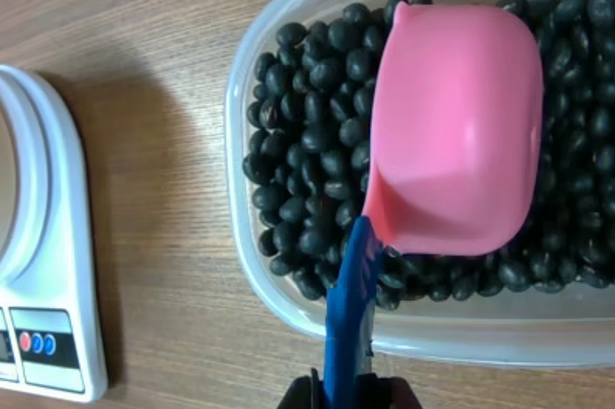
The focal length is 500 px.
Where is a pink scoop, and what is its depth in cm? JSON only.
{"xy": [457, 101], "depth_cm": 11.9}
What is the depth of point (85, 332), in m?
0.303
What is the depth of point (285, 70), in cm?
15.9
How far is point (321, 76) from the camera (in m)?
0.152
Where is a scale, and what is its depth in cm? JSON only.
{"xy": [24, 313], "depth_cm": 32.5}
